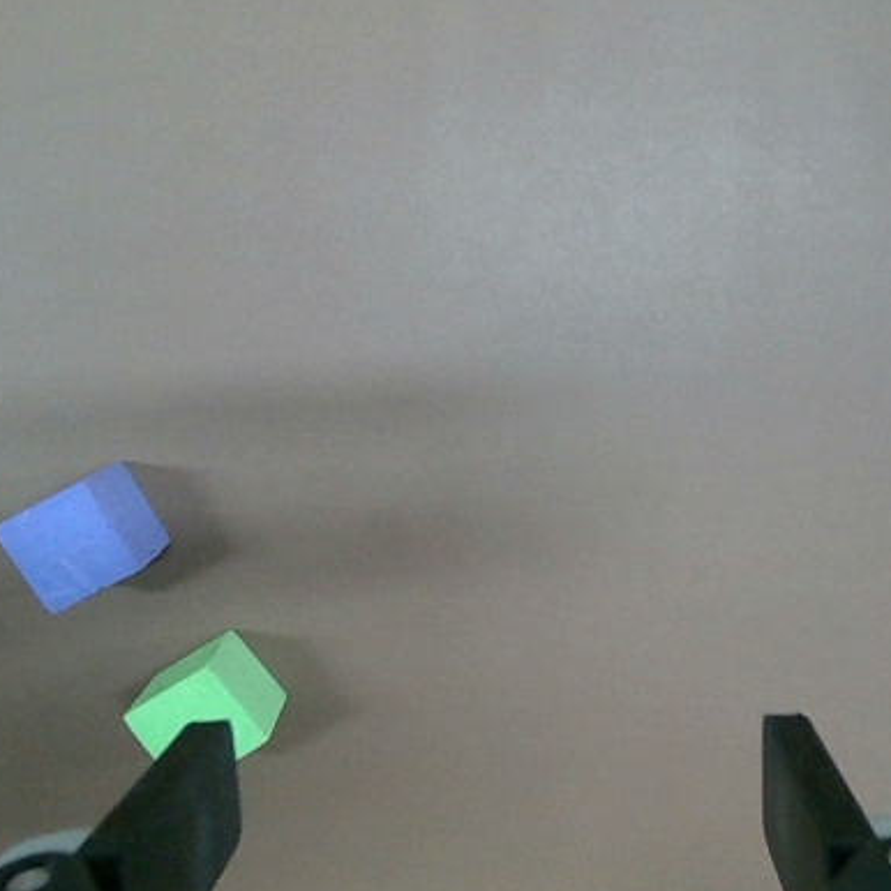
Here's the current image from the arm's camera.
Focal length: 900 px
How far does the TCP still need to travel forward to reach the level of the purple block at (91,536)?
33.7cm
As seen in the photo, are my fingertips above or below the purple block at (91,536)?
below
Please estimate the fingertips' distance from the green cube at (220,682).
41.5cm
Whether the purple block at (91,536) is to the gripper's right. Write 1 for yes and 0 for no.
0
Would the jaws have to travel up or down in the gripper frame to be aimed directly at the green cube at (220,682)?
down
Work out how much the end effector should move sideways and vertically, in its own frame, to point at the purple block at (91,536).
25.2cm to the left / 5.5cm down
